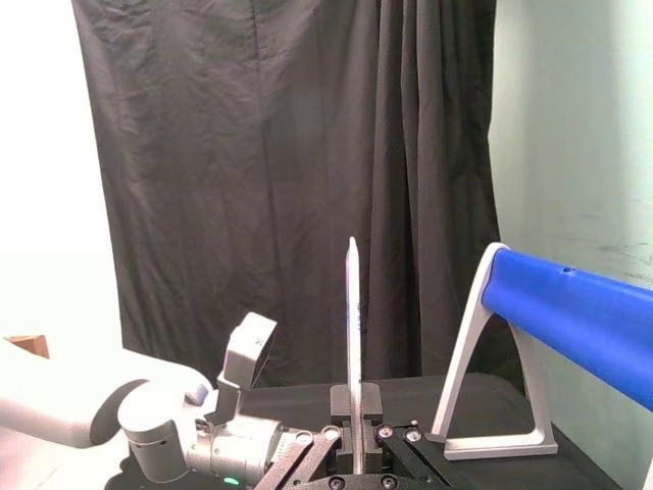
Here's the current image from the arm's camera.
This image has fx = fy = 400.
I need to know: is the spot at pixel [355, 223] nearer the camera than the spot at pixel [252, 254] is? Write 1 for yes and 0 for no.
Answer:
1
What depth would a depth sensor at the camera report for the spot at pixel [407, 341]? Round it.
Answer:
~1.07m.
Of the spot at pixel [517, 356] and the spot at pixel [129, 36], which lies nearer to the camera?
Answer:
The spot at pixel [517, 356].
